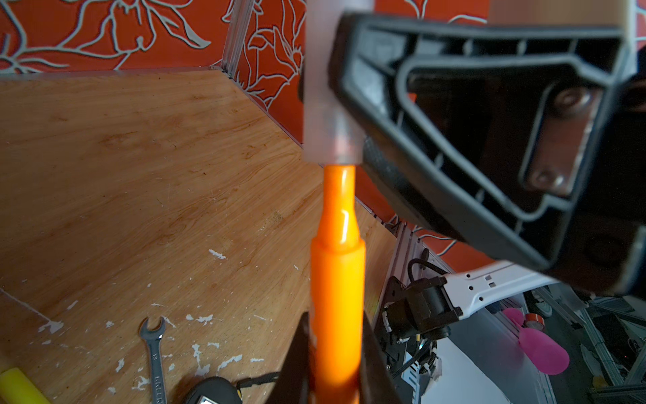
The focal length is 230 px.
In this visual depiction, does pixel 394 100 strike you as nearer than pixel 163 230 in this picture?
Yes

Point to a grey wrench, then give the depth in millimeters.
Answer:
[155,352], 265 millimeters

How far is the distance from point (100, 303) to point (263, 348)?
0.206 meters

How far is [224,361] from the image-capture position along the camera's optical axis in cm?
29.6

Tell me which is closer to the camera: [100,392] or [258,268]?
[100,392]

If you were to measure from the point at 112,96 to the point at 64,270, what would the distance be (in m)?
0.325

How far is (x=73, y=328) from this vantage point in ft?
0.807

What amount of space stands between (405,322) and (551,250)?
417mm

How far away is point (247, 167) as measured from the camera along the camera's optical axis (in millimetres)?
512

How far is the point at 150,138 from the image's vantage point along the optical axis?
425 millimetres

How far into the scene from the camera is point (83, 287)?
0.877ft

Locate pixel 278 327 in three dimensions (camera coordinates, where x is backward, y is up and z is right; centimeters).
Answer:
(-35.4, -19.5, -7.8)

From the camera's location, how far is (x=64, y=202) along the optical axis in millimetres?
303

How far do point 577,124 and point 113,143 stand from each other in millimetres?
541

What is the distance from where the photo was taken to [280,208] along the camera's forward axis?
0.493 meters

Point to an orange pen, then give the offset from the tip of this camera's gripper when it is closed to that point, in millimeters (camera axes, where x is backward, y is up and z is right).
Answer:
(337, 279), offset (38, 31, 3)

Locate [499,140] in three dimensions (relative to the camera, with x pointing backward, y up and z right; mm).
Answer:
(-72, 16, 54)

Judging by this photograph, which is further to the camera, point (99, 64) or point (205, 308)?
point (99, 64)

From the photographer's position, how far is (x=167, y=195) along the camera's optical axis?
381 millimetres
